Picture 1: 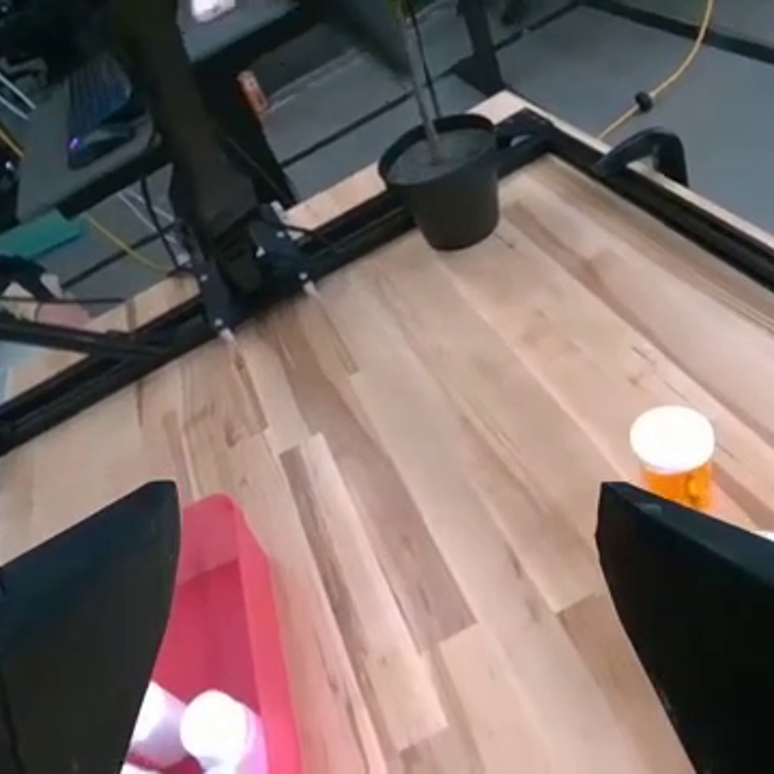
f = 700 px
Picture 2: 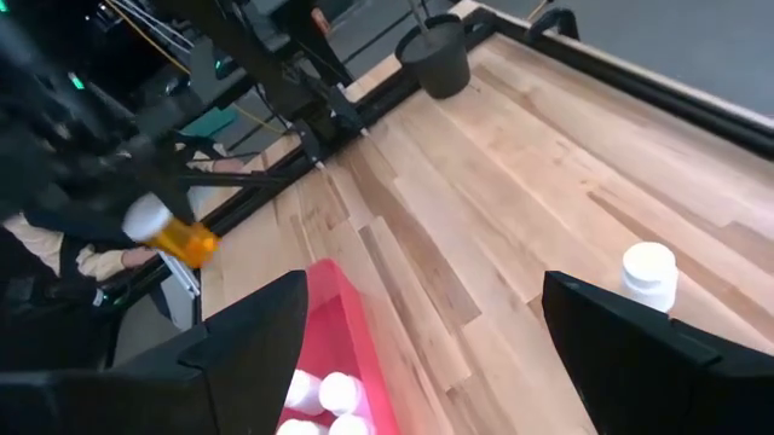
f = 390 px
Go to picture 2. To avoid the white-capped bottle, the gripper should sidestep left.
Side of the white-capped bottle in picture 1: left.
